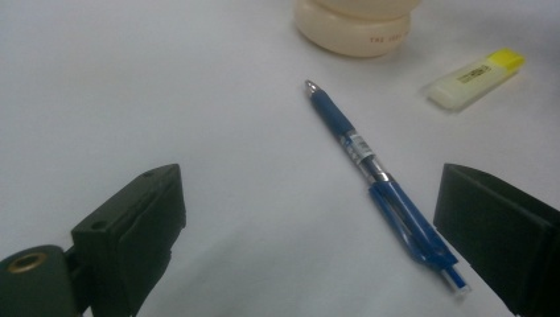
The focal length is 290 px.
Question: Say the depth of point (472, 185). Answer in millimeters.
Answer: 77

Question: dist the highlighter at (477, 74) to the pen at (370, 164)? Answer in millimeters.
Answer: 140

Question: camera to the highlighter at (477, 74) distance pls
Answer in millimeters.
Answer: 221

Question: quick check: the pen at (370, 164) or point (272, 275) closer to cam?
Answer: point (272, 275)

